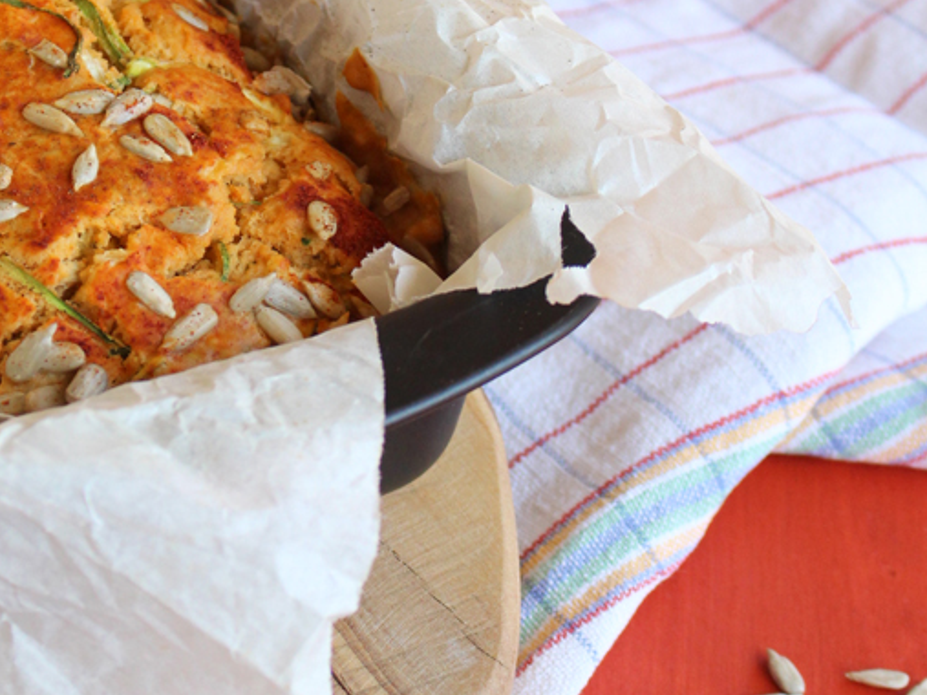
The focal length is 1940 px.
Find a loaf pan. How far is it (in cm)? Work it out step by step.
Position in the image: (461, 357)
Endpoints: (381, 459), (586, 240)
Apparent size = √((586 - 381)² + (459 - 240)²) = 300 px
Real size ≈ 6.5 cm
Depth = focal length · real size / apparent size = 1940 · 6.5 / 300 = 42.0 cm
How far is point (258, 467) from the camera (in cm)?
39.2
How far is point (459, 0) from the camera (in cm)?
49.0
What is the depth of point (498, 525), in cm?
50.7
